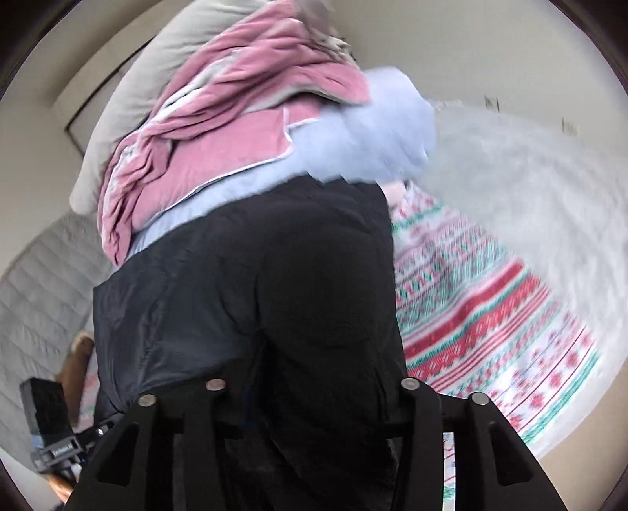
Input: Is the spot at x=221, y=83 at less than 20 inches from the camera?
Output: yep
Input: quick check: the spot at x=304, y=455 or the spot at x=449, y=130 closer to cam?
Output: the spot at x=304, y=455
Input: Estimate how far from the lens the spot at x=478, y=303 is.
Output: 8.4 inches
Input: Identify the one closer to the camera: the spot at x=474, y=170 or the spot at x=426, y=279.
Output: the spot at x=426, y=279
Input: Not the pixel distance, the real one: how far is the spot at x=426, y=279 from the spot at x=478, y=303?
Output: 2.7 inches
Input: The spot at x=482, y=401 — depth?
Output: 2.4 inches
Input: How far does the spot at x=449, y=130 sit from the spot at x=221, y=83?
Output: 21.1 inches
